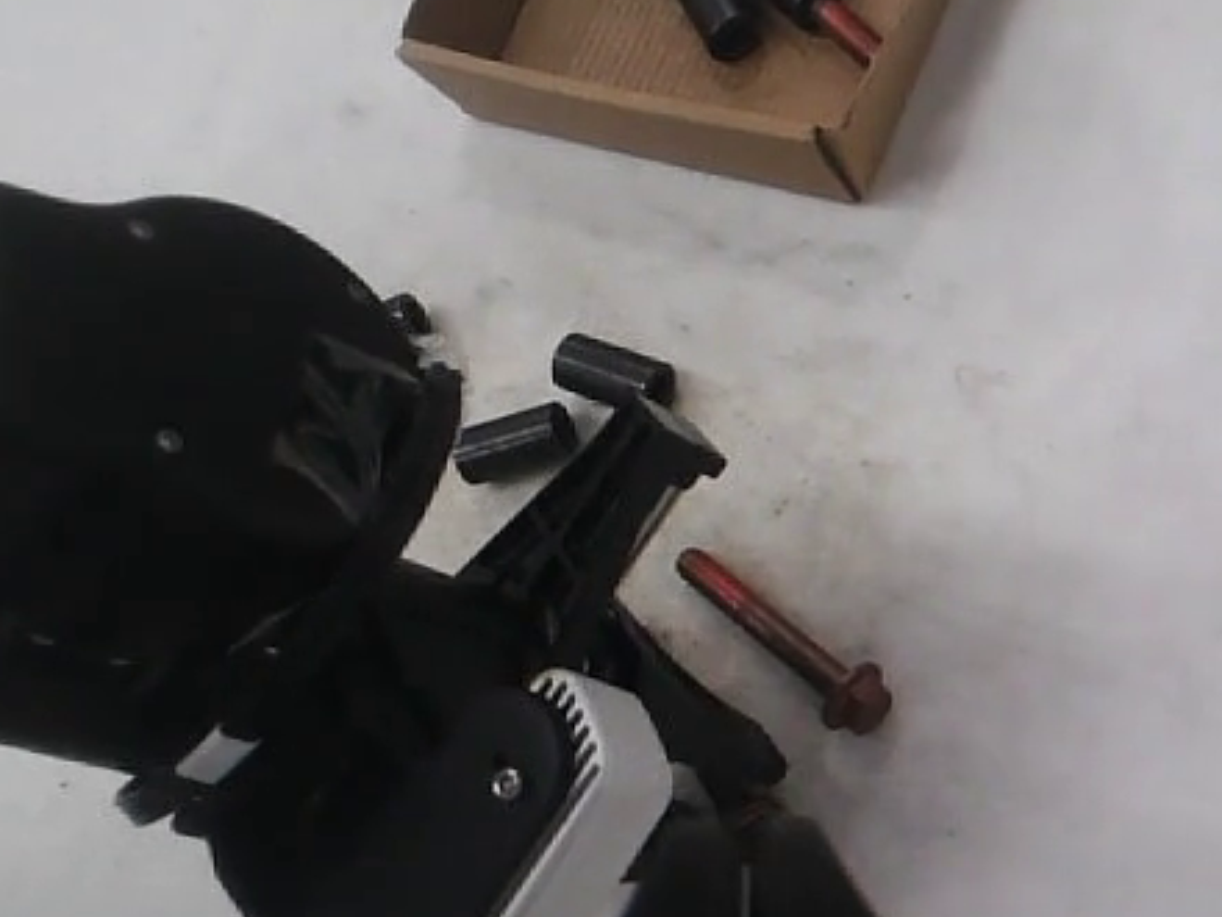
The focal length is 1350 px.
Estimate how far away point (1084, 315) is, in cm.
36.4
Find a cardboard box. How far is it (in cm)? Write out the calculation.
Position in the image: (631, 104)
Opposite edges: (415, 66), (920, 66)
Size in the image = 920 - 415 = 505 px
True size ~ 15.6 cm
Depth = focal length * true size / size in the image = 1350 * 15.6 / 505 = 41.7 cm
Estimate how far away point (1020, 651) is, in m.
0.346
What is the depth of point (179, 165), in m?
0.502
